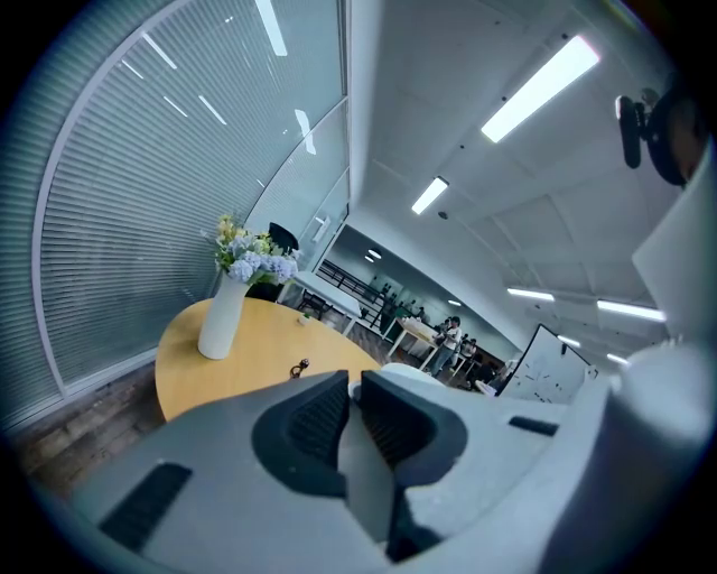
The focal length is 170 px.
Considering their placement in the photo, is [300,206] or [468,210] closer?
[300,206]

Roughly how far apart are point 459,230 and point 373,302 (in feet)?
9.560

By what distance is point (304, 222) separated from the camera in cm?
191.4

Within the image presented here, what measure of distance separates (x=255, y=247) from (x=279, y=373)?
386 millimetres

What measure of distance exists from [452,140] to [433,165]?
0.657 metres

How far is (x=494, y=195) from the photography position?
7.511 ft

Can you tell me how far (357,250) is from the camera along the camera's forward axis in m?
4.645

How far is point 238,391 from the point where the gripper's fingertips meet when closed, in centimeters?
41.3

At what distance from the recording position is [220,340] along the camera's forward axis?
0.343 metres

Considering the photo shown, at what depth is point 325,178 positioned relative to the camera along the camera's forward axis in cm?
170.9

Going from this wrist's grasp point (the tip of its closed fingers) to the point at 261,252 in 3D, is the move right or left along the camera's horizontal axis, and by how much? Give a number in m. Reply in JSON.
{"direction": "left", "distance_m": 0.215}

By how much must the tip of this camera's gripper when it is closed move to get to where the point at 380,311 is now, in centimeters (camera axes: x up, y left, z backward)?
(-60.8, -59.4, -434.4)

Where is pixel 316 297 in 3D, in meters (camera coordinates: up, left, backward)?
(-0.185, 0.679, -2.727)

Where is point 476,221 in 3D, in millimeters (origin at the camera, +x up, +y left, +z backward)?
(1434, -2616, -3141)

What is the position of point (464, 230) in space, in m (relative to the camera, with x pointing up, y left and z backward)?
(1.382, -2.622, -3.651)

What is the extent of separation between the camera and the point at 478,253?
13.003 ft

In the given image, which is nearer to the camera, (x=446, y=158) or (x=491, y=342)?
(x=446, y=158)

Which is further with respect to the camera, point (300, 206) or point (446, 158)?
point (446, 158)

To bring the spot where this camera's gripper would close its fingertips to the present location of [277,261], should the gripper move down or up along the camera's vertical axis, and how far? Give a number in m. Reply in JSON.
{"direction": "up", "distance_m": 0.107}

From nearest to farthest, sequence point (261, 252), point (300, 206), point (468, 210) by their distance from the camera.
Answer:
point (261, 252)
point (300, 206)
point (468, 210)

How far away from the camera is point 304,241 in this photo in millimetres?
2274

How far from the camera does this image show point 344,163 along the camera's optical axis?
6.115ft

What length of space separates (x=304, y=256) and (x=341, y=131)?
180.9 centimetres

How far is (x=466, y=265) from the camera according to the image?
405.5 centimetres

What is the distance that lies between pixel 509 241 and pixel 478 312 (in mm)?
2159

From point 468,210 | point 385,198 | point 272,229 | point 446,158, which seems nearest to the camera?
point 272,229

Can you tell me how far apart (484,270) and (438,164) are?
3171 mm
